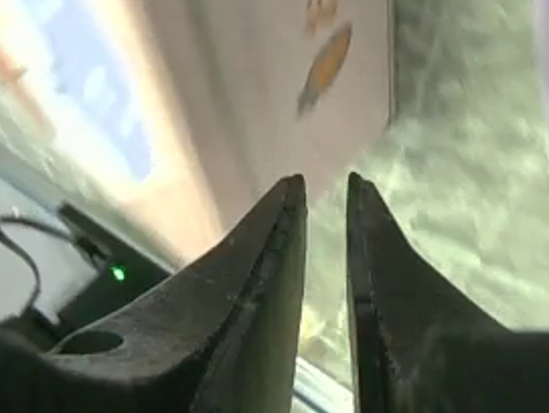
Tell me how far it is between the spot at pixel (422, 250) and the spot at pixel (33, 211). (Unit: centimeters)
57.2 cm

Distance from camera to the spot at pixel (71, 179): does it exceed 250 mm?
yes

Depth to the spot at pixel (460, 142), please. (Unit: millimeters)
211 mm

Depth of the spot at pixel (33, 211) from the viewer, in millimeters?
777 mm

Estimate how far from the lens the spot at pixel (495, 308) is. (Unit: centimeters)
26.8 cm

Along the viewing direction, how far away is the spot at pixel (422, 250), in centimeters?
27.5 cm

